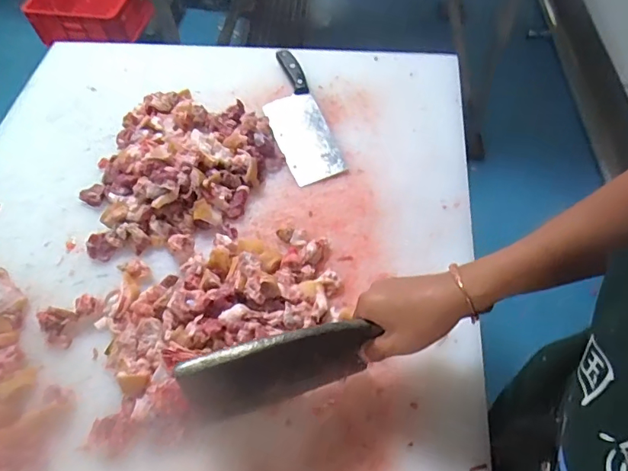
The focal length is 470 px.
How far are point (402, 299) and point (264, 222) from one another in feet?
0.884

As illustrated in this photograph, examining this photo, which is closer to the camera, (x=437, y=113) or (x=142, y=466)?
(x=142, y=466)

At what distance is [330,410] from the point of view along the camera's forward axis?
21.17 inches

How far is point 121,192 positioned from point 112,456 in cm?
35.4

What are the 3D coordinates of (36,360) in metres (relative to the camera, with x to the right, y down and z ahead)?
(-0.338, 0.151, 0.575)

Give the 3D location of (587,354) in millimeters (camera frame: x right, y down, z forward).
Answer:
(158, 69, 274)

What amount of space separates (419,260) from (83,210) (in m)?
0.490

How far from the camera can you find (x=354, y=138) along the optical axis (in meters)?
0.751

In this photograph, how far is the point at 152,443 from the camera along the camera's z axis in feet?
1.670

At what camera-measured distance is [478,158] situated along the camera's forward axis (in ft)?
5.703

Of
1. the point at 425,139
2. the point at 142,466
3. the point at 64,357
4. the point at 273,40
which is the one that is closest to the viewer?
the point at 142,466

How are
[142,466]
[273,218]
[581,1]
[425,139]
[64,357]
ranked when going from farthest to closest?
[581,1] > [425,139] > [273,218] > [64,357] > [142,466]

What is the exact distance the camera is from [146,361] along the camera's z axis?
0.557 meters

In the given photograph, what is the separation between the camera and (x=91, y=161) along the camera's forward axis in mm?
738

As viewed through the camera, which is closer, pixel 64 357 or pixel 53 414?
pixel 53 414

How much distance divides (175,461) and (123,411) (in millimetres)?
82

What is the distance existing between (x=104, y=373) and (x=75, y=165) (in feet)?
1.130

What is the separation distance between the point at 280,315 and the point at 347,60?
51.0 centimetres

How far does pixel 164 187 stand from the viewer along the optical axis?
0.644 metres

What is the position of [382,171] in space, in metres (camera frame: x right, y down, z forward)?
(0.104, -0.097, 0.721)

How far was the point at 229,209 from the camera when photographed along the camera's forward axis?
2.238ft

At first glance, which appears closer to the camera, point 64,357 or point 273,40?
point 64,357

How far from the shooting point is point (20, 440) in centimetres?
51.4
